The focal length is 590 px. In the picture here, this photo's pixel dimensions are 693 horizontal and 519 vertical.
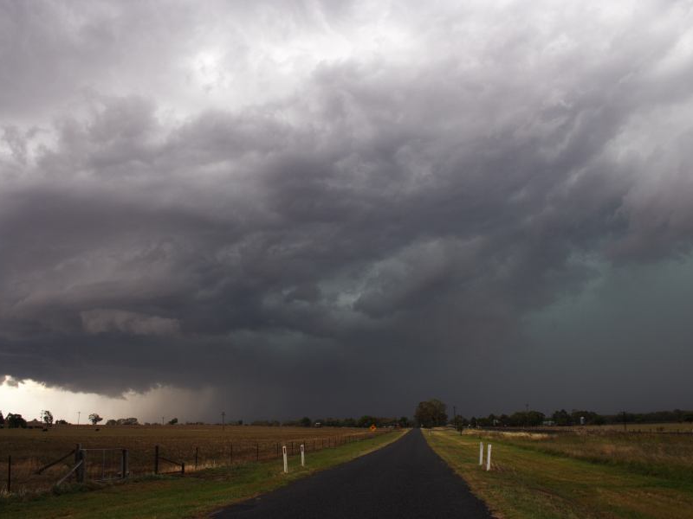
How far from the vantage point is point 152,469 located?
3922 centimetres

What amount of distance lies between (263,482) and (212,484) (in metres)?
2.35

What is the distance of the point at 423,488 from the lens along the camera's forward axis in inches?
855

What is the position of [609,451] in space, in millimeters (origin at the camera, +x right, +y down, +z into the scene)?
(18706, 13693, 41901)

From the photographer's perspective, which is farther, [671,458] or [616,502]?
[671,458]

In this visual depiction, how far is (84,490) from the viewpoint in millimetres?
24129

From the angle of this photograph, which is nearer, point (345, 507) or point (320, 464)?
point (345, 507)

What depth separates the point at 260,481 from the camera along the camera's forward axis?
25.9m

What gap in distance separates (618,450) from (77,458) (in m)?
35.2

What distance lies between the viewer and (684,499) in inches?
931

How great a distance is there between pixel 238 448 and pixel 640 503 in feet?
174

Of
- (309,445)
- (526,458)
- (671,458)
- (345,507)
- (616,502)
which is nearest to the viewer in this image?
(345,507)

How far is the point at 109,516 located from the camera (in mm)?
16763

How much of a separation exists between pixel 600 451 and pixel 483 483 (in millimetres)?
24895

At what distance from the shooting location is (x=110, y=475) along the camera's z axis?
100 ft

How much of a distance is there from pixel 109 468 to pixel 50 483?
1338cm

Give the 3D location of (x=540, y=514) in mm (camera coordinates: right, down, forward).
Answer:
(5371, 7063, 16240)

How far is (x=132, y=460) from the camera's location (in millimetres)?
48841

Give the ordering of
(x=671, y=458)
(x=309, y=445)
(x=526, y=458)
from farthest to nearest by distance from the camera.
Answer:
(x=309, y=445)
(x=526, y=458)
(x=671, y=458)

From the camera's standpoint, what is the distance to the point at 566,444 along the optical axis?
5536 cm

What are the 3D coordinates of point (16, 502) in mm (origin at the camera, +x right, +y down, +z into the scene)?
(-11610, 8574, 20448)

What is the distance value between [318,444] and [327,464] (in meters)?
37.2
